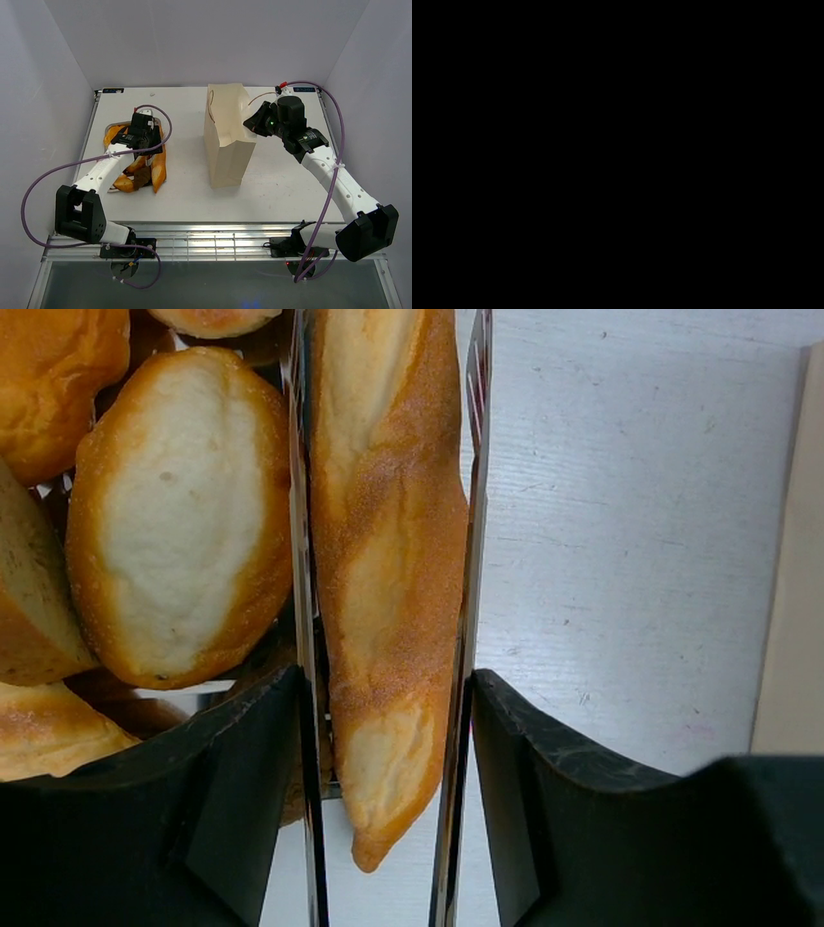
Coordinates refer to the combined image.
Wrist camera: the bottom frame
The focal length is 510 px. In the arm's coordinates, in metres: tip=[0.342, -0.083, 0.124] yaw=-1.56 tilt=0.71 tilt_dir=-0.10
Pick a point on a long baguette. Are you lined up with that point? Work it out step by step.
Long baguette: at (388, 555)
Spot straight below the gripper: (376, 638)
Error right in the image ≈ 0.005 m
Error up in the image ≈ 0.034 m
Image right, in the arm's axes = (cos(yaw), sin(yaw)) = (cos(-1.56), sin(-1.56)) = (0.011, -1.000)
Image up, in the arm's axes = (-sin(yaw), cos(yaw)) = (1.000, 0.011)
Move = error right * image right + error up * image up = 0.005 * (0.011, -1.000) + 0.034 * (1.000, 0.011) = (0.034, -0.005) m
Goal = tip + move = (0.342, -0.083) + (0.034, -0.005) = (0.376, -0.088) m
Distance to move = sqrt(0.034^2 + (-0.005)^2) = 0.034 m
Lined up (within 0.02 m)? 0.034 >= 0.02, so no
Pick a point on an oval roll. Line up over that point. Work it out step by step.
Oval roll: at (182, 516)
Spot straight below the gripper: (376, 638)
Error right in the image ≈ -0.069 m
Error up in the image ≈ 0.048 m
Image right, in the arm's axes = (cos(yaw), sin(yaw)) = (cos(-1.56), sin(-1.56)) = (0.011, -1.000)
Image up, in the arm's axes = (-sin(yaw), cos(yaw)) = (1.000, 0.011)
Move = error right * image right + error up * image up = -0.069 * (0.011, -1.000) + 0.048 * (1.000, 0.011) = (0.047, 0.070) m
Goal = tip + move = (0.342, -0.083) + (0.047, 0.070) = (0.389, -0.013) m
Distance to move = sqrt(0.047^2 + 0.070^2) = 0.084 m
Lined up before the move (within 0.02 m)? 0.084 >= 0.02, so no
